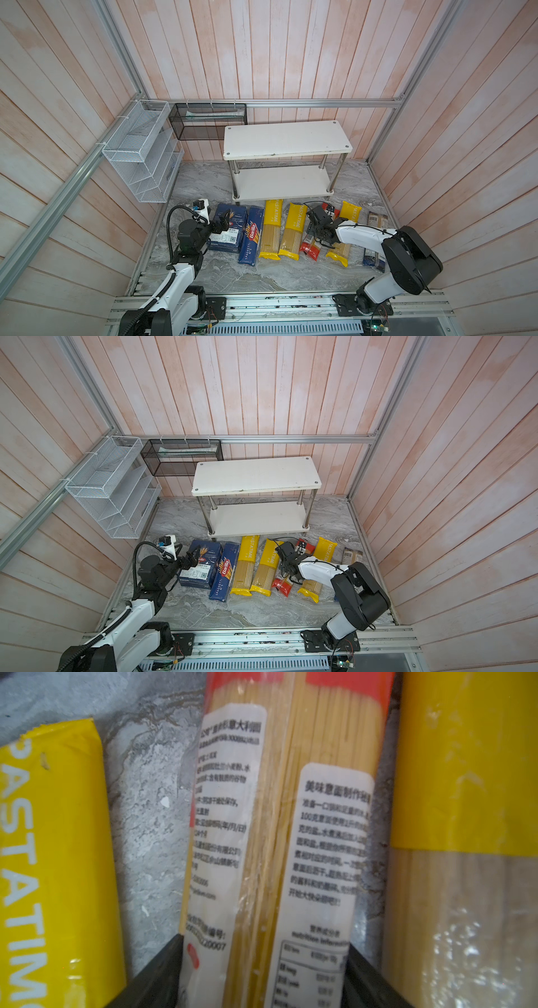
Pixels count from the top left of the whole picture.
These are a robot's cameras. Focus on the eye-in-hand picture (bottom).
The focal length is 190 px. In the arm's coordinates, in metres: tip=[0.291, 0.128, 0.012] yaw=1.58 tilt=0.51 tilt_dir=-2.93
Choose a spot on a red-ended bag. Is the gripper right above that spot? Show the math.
Red-ended bag: pixel (270, 823)
Where the gripper would land: (260, 938)
Error right in the image: about 0.007 m
Error up in the image: about 0.054 m
Image right, in the arm's axes = (cos(yaw), sin(yaw)) = (cos(1.58), sin(1.58)) = (-0.009, 1.000)
Image up, in the arm's axes = (-sin(yaw), cos(yaw)) = (-1.000, -0.009)
Move = error right * image right + error up * image up = 0.007 * (-0.009, 1.000) + 0.054 * (-1.000, -0.009) = (-0.054, 0.007) m
Target = tip + move = (0.291, 0.128) + (-0.054, 0.007) = (0.237, 0.135) m
Distance to move = sqrt((-0.054)^2 + 0.007^2) = 0.054 m
Lined up (within 0.02 m)? 0.054 >= 0.02, so no
